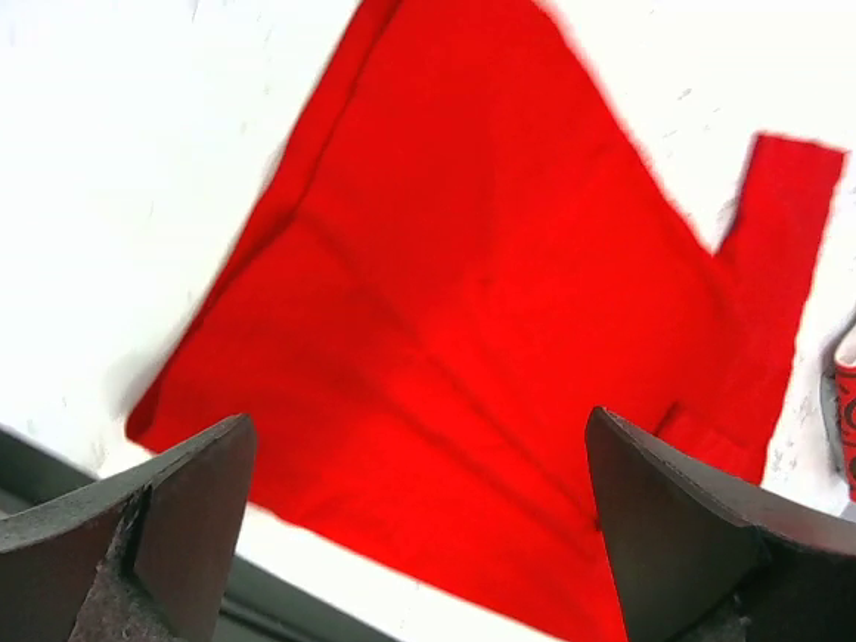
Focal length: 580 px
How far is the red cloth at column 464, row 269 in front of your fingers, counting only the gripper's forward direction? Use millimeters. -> Something like 186 mm.
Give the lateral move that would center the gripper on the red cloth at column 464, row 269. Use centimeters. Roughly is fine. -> My estimate is 3 cm to the right.
